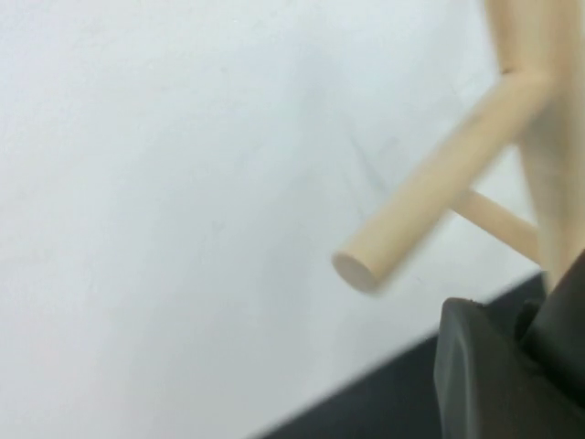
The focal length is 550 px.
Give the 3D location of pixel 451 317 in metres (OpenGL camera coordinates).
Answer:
(0.031, -0.019, -0.112)

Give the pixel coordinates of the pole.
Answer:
[539,137]

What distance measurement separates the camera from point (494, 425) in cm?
7.3

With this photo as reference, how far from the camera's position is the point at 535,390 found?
0.083 m

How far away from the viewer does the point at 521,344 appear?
0.109 metres

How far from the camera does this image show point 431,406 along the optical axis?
1.389 ft

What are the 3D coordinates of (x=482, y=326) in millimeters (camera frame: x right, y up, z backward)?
(35, -19, -104)

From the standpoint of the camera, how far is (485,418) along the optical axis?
7.5cm

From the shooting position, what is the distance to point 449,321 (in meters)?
0.111

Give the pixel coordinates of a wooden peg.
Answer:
(411, 215)

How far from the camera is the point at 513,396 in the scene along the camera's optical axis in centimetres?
8.0

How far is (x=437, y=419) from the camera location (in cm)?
42.0
